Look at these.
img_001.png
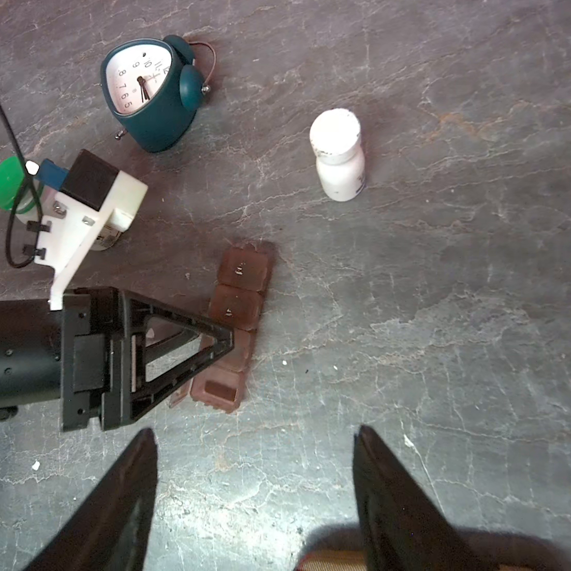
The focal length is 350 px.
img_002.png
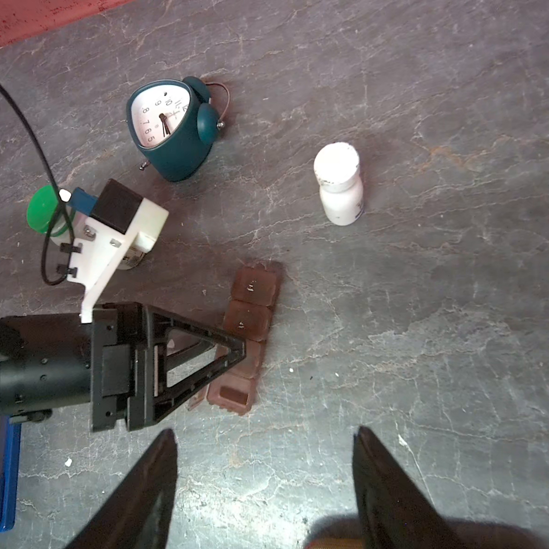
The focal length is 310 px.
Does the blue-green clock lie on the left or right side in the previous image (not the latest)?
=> left
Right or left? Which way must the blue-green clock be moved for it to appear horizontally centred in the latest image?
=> right
